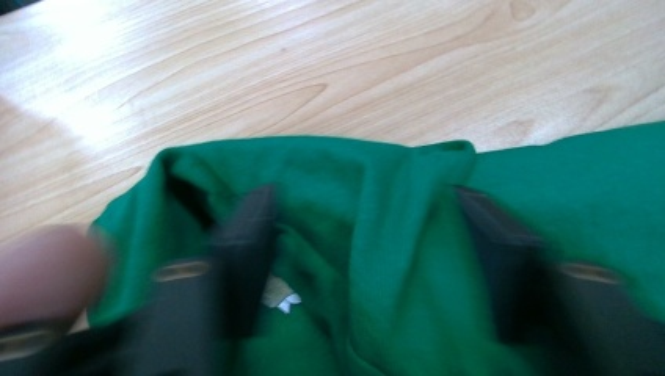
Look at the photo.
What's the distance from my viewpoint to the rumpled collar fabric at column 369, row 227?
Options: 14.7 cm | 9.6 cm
9.6 cm
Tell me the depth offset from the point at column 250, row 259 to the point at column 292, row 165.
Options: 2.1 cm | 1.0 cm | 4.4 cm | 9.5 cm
4.4 cm
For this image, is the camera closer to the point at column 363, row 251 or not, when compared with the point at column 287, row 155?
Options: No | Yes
Yes
